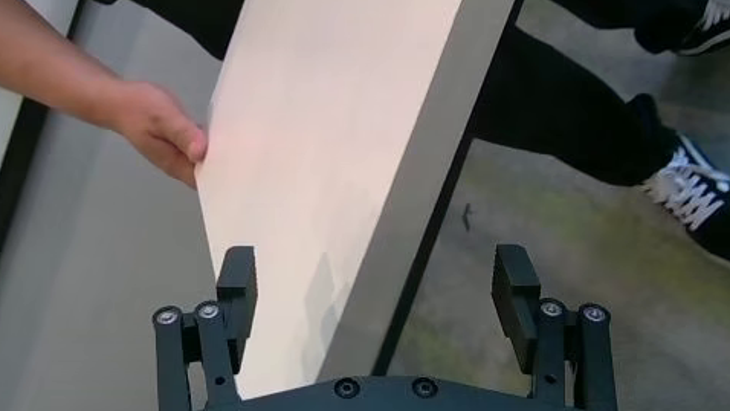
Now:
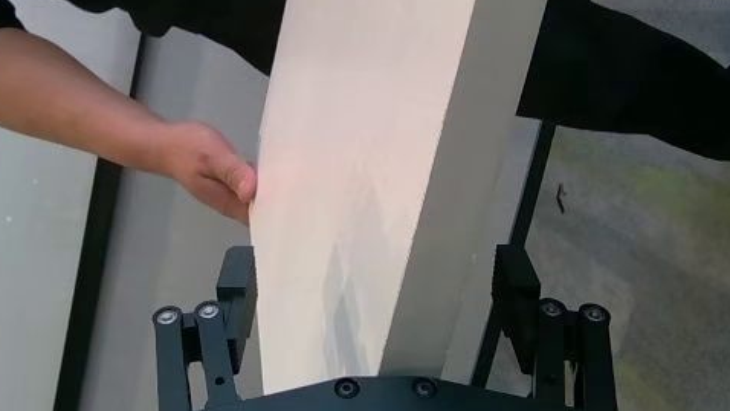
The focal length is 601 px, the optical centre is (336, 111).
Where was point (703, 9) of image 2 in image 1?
[609, 54]
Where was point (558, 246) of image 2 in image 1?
[460, 262]
